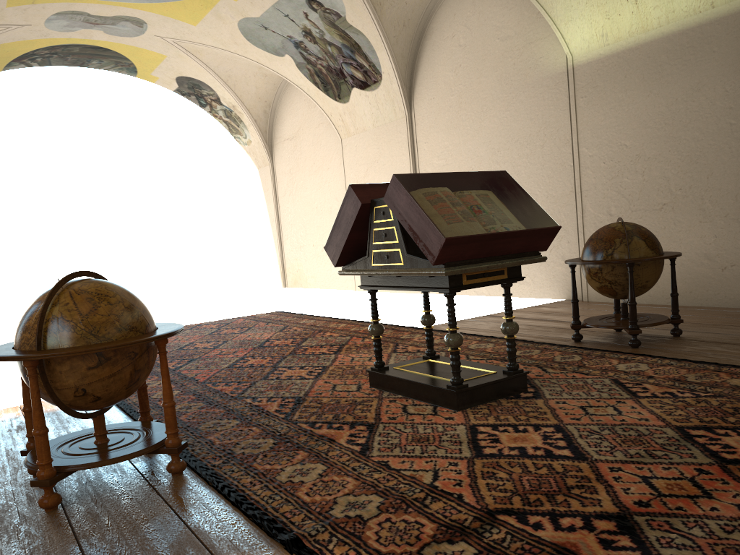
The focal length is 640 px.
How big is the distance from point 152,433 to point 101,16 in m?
14.7

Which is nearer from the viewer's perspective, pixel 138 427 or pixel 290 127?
pixel 138 427

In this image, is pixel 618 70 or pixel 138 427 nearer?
pixel 138 427

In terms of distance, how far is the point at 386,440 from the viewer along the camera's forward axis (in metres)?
4.60

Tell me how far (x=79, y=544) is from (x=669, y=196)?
30.2ft

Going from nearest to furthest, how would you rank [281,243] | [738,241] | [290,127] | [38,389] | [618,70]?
1. [38,389]
2. [738,241]
3. [618,70]
4. [290,127]
5. [281,243]

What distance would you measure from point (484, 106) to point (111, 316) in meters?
10.4

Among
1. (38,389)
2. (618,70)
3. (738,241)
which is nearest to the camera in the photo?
(38,389)

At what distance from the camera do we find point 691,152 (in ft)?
30.7

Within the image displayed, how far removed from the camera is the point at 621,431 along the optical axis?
434cm

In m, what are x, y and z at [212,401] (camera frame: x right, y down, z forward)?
(-1.55, 1.09, 6.28)

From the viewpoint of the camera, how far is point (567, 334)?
8.27 meters

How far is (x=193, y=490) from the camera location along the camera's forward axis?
4060 mm

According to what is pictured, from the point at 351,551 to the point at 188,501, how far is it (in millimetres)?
1323

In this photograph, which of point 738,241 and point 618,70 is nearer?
point 738,241

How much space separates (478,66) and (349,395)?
9136mm

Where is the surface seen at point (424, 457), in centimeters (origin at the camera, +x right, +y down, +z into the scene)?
(36, 109, 420)

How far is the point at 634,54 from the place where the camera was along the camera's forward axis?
32.6 feet

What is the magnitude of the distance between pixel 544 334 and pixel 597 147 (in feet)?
13.2

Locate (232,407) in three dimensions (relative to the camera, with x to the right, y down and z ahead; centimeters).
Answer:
(-128, 109, 597)

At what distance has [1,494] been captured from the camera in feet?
14.2

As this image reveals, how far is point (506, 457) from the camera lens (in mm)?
4038

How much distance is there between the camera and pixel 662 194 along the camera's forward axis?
982 centimetres
